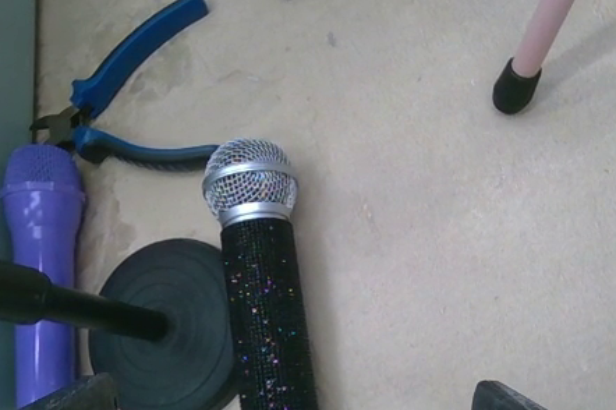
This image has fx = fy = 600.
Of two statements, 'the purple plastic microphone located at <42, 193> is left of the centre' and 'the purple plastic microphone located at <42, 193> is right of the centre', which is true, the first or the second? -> the first
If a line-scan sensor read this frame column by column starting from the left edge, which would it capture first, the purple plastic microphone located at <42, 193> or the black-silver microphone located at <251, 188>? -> the purple plastic microphone
